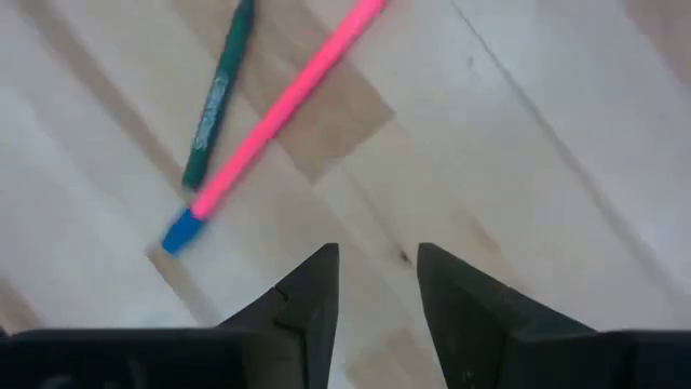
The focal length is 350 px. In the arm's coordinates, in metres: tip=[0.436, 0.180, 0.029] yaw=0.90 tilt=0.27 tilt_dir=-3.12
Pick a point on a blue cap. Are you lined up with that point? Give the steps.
Blue cap: pixel (184, 231)
Spot straight below the gripper: (387, 227)
Error right in the image ≈ -0.089 m
Error up in the image ≈ -0.004 m
Image right, in the arm's axes = (cos(yaw), sin(yaw)) = (cos(0.90), sin(0.90)) = (0.622, 0.783)
Image up, in the arm's axes = (-sin(yaw), cos(yaw)) = (-0.783, 0.622)
Move = error right · image right + error up · image up = -0.089 · (0.622, 0.783) + (-0.004) · (-0.783, 0.622) = (-0.052, -0.072) m
New position = tip + move = (0.436, 0.180) + (-0.052, -0.072) = (0.384, 0.108) m
Distance to move = √((-0.052)² + (-0.072)²) = 0.089 m
Lined up (within 0.02 m)? 0.089 ≥ 0.02, so no
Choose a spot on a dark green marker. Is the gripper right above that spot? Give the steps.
Dark green marker: pixel (219, 96)
Spot straight below the gripper: (387, 227)
Error right in the image ≈ -0.070 m
Error up in the image ≈ 0.054 m
Image right, in the arm's axes = (cos(yaw), sin(yaw)) = (cos(0.90), sin(0.90)) = (0.622, 0.783)
Image up, in the arm's axes = (-sin(yaw), cos(yaw)) = (-0.783, 0.622)
Move = error right · image right + error up · image up = -0.070 · (0.622, 0.783) + 0.054 · (-0.783, 0.622) = (-0.086, -0.021) m
New position = tip + move = (0.436, 0.180) + (-0.086, -0.021) = (0.350, 0.159) m
Distance to move = √((-0.086)² + (-0.021)²) = 0.089 m
Lined up (within 0.02 m)? 0.089 ≥ 0.02, so no
